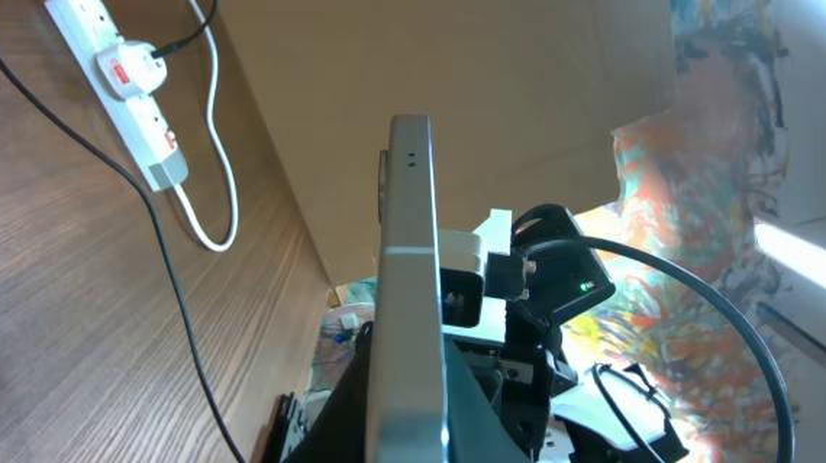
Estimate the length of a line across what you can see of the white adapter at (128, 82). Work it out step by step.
True size: about 6.9 cm
Edge pixels: (100, 99), (163, 62)
Size in pixels = sqrt((163 - 100)^2 + (99 - 62)^2) = 73 px
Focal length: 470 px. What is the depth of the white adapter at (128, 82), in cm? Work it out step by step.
Depth = focal length * true size / size in pixels = 470 * 6.9 / 73 = 44.4 cm
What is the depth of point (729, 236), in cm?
266.2
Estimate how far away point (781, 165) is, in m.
2.508
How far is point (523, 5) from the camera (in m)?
0.837
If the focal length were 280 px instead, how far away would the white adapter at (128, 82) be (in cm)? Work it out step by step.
Depth = focal length * true size / size in pixels = 280 * 6.9 / 73 = 26.5 cm
